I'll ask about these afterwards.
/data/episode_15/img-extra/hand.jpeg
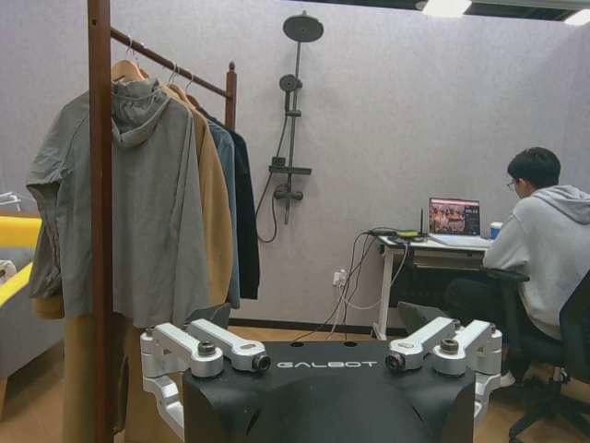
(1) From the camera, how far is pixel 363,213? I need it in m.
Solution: approx. 2.46 m
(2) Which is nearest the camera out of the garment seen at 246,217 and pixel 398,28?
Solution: the garment seen at 246,217
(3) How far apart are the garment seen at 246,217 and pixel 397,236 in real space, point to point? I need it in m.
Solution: approx. 1.15 m
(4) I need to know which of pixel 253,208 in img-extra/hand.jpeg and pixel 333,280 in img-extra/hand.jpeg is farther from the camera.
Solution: pixel 333,280 in img-extra/hand.jpeg
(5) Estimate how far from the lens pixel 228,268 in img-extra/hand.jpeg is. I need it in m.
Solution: approx. 1.12 m
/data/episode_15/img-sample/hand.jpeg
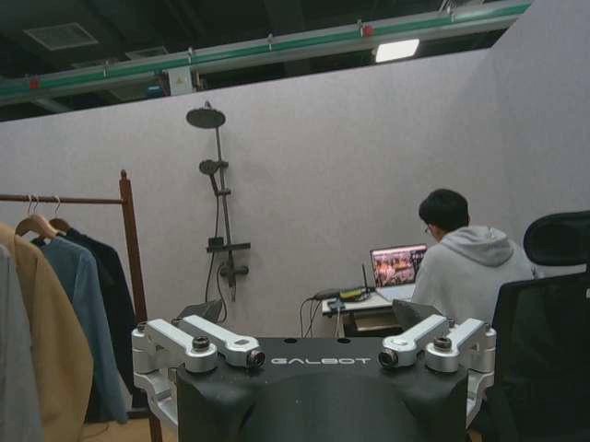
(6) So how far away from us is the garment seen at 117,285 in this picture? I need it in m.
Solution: approx. 1.29 m
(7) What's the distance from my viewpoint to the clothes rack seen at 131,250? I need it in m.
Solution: approx. 1.66 m
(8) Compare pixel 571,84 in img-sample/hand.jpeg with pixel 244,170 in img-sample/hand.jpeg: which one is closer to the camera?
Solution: pixel 571,84 in img-sample/hand.jpeg
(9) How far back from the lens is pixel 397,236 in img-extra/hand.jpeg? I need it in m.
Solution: approx. 2.16 m
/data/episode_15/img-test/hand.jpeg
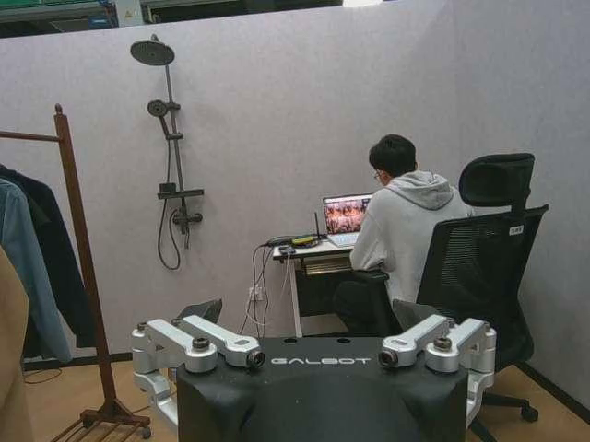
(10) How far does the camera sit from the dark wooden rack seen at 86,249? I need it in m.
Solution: approx. 1.60 m
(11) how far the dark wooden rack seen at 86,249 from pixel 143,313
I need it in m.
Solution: approx. 0.96 m
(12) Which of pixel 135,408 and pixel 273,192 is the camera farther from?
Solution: pixel 273,192
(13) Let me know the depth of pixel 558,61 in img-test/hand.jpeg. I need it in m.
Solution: approx. 1.47 m
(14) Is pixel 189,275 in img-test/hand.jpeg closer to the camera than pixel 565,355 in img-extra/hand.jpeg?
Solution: no
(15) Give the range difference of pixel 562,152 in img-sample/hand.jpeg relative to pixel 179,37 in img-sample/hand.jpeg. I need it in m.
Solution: approx. -2.93 m
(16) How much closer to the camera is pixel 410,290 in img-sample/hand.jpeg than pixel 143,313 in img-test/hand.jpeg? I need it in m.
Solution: 0.43 m
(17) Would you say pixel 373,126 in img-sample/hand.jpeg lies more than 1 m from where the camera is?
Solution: yes
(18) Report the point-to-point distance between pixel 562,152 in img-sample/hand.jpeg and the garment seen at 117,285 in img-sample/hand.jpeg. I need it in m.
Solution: approx. 2.07 m
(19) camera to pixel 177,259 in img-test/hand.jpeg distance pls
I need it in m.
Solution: approx. 2.39 m
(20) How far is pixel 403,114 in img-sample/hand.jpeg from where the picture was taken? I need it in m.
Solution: approx. 2.33 m
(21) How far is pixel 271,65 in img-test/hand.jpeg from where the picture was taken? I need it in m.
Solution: approx. 2.27 m
